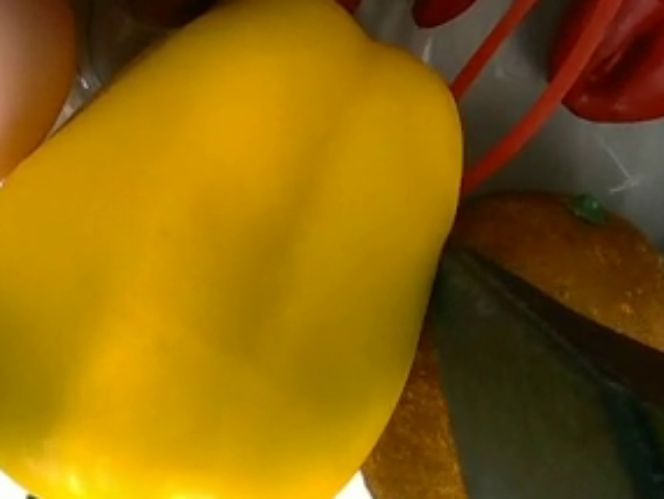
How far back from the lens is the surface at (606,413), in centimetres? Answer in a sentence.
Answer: The camera sees the surface at (606,413) at a depth of 9.3 cm.
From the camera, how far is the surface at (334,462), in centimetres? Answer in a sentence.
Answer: Along the camera's viewing axis, the surface at (334,462) is 12.6 cm out.
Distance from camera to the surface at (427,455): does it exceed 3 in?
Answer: yes
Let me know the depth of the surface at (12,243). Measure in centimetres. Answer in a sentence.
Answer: From the lens, the surface at (12,243) is about 12.0 cm away.
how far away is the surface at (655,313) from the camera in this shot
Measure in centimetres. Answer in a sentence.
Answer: The surface at (655,313) sits 15.9 cm from the camera.
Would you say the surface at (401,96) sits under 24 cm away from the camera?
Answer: yes
